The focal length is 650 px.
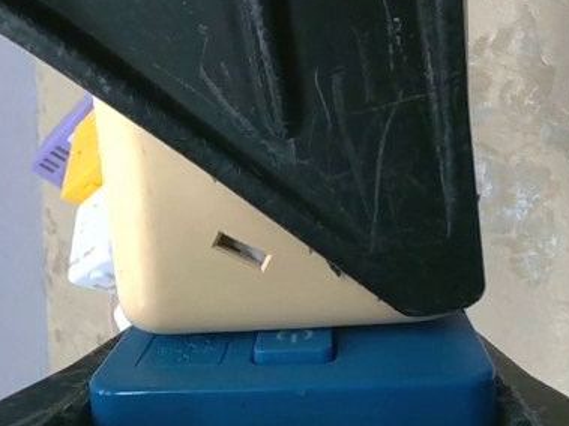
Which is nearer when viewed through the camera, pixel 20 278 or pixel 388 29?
pixel 388 29

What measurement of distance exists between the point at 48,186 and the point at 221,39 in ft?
2.07

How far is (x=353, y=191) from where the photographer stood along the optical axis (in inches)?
3.05

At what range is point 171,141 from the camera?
0.252ft

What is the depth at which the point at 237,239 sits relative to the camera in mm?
95

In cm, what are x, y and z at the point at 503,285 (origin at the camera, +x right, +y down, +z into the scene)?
(10.9, 3.6, 31.1)

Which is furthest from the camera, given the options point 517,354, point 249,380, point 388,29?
point 517,354

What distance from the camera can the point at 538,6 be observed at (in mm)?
298

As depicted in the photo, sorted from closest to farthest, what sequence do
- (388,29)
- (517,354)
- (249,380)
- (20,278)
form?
1. (388,29)
2. (249,380)
3. (517,354)
4. (20,278)

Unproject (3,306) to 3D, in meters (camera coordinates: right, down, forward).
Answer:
(-0.267, 0.091, 0.644)

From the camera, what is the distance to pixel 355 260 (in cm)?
8.2

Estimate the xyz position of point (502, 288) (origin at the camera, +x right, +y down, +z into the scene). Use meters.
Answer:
(0.109, 0.038, 0.312)

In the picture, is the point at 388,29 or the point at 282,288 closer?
the point at 388,29

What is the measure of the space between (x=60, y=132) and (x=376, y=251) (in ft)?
1.58

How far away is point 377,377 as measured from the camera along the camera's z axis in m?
0.09

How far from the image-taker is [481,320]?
0.32 meters

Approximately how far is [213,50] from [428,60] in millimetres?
23

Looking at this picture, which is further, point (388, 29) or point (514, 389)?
point (514, 389)

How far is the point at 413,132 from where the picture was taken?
72 mm

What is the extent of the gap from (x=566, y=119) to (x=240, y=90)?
0.26 meters

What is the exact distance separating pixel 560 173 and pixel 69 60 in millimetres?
267

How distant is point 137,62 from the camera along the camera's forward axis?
2.88 inches
